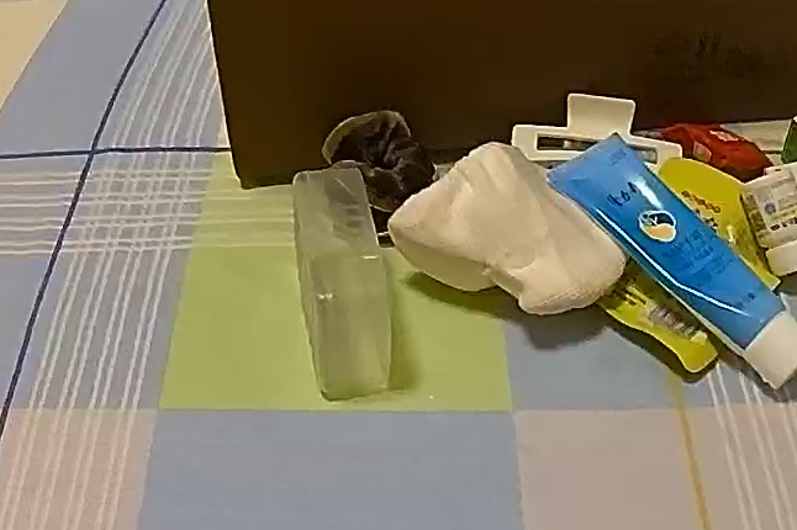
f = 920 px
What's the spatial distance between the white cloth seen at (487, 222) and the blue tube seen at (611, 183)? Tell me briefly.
Around 2.9 inches.
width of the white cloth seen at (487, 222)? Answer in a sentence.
I'd say 3.1 inches.
